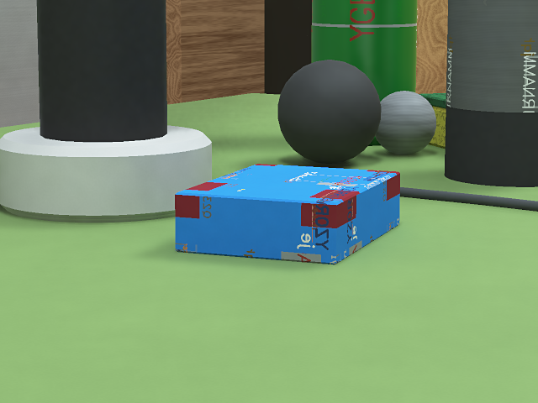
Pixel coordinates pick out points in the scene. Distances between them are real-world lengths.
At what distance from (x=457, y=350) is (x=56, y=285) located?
6.43 inches

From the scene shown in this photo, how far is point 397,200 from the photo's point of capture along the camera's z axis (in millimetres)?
634

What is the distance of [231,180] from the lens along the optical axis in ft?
2.002

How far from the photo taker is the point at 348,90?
808mm

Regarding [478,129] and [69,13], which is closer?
[69,13]

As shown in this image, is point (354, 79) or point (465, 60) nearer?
point (465, 60)

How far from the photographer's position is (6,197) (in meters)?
0.664

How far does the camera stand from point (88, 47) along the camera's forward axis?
652 mm

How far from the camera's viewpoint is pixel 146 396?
1.272 feet

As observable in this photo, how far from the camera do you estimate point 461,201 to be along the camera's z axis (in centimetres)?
70.0

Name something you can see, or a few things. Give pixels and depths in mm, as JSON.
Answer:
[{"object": "ball", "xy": [405, 122], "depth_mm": 855}]

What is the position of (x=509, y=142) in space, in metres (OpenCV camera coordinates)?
(0.128, -0.032, 0.748)

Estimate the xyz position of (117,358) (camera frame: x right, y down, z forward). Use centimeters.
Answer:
(-4.6, 4.7, 42.6)

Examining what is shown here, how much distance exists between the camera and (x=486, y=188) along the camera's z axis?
74.7 cm

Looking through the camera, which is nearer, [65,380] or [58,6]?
[65,380]

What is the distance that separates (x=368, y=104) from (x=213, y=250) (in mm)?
263

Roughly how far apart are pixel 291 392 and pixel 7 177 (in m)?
0.305

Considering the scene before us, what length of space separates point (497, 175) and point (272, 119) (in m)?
0.346
